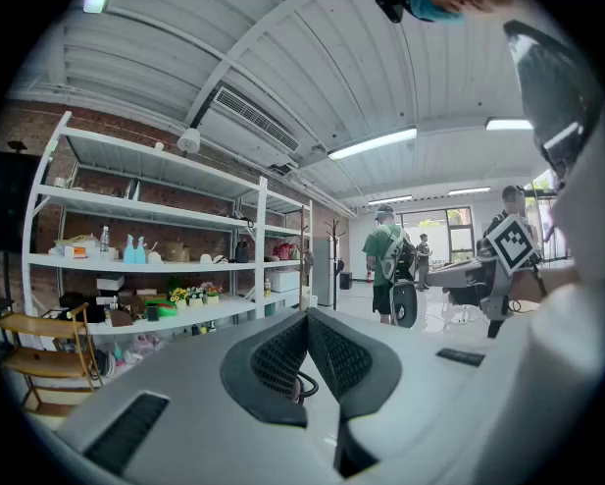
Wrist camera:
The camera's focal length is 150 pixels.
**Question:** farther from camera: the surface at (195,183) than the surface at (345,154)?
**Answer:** no

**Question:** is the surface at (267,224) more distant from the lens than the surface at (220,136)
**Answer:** yes

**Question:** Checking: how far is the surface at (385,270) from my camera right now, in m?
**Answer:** 1.33

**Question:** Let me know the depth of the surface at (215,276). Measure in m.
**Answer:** 1.71

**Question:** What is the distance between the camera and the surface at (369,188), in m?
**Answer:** 3.60

